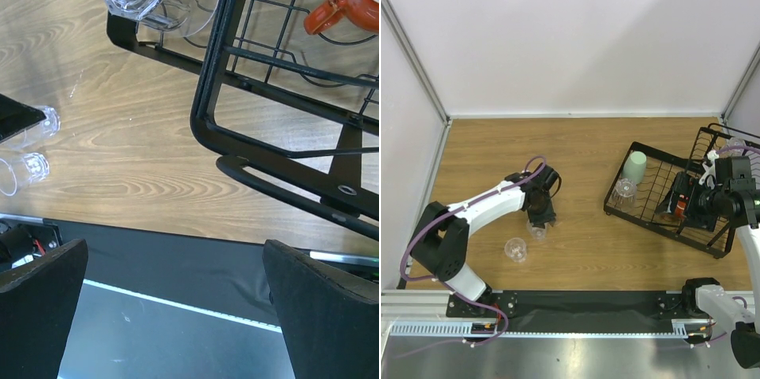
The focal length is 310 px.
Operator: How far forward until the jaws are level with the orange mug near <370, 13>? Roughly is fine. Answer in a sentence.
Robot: The forward offset of the orange mug near <370, 13> from the gripper's fingertips along the gripper's axis is 0.14 metres.
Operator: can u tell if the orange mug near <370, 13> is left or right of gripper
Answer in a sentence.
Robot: Measured against the claw, the orange mug near <370, 13> lies right.
